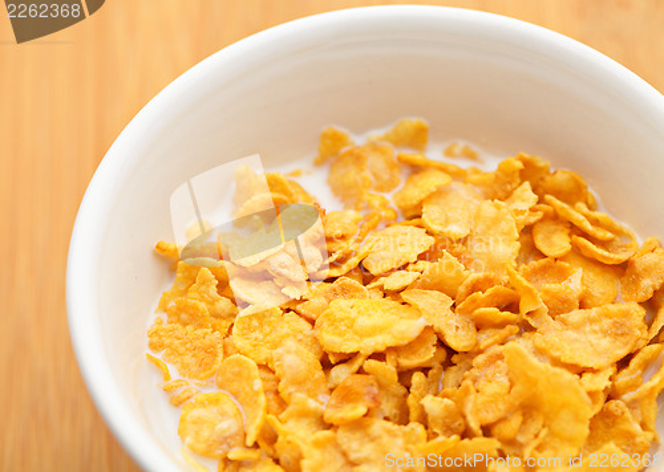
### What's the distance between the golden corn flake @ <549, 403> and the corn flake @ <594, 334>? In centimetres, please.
2.5 centimetres

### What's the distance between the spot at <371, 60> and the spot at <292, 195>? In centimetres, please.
3.9 centimetres

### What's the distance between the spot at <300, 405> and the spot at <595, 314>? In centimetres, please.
6.9 centimetres

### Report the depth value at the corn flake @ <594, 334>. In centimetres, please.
23.8 centimetres

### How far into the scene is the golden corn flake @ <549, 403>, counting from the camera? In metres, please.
0.222 metres

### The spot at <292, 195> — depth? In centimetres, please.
26.6 centimetres

